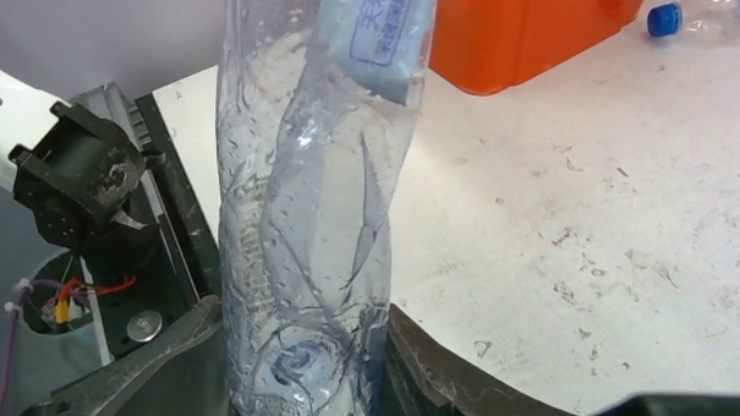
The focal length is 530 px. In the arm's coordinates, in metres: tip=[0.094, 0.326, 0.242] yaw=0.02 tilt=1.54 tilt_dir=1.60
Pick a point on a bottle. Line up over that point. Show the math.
Bottle: at (329, 20)
Spot straight below the gripper: (298, 311)
Error right in the picture ≈ 0.021 m
Error up in the picture ≈ 0.008 m
Picture right, in the arm's axes = (cos(yaw), sin(yaw)) = (cos(0.02), sin(0.02)) = (1.000, 0.020)
Picture up, in the arm's axes = (-sin(yaw), cos(yaw)) = (-0.020, 1.000)
Move = error right · picture right + error up · picture up = 0.021 · (1.000, 0.020) + 0.008 · (-0.020, 1.000) = (0.021, 0.008) m
Goal = tip + move = (0.094, 0.326) + (0.021, 0.008) = (0.115, 0.334) m
Distance to move = √(0.021² + 0.008²) = 0.022 m
Lined up before moving (within 0.02 m)? 0.022 ≥ 0.02, so no
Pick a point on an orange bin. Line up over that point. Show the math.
Orange bin: at (531, 5)
Spot straight below the gripper: (298, 311)
Error right in the picture ≈ 0.178 m
Error up in the picture ≈ 0.383 m
Picture right, in the arm's axes = (cos(yaw), sin(yaw)) = (cos(0.02), sin(0.02)) = (1.000, 0.020)
Picture up, in the arm's axes = (-sin(yaw), cos(yaw)) = (-0.020, 1.000)
Move = error right · picture right + error up · picture up = 0.178 · (1.000, 0.020) + 0.383 · (-0.020, 1.000) = (0.170, 0.387) m
Goal = tip + move = (0.094, 0.326) + (0.170, 0.387) = (0.264, 0.713) m
Distance to move = √(0.170² + 0.387²) = 0.423 m
Lined up before moving (within 0.02 m)? 0.423 ≥ 0.02, so no
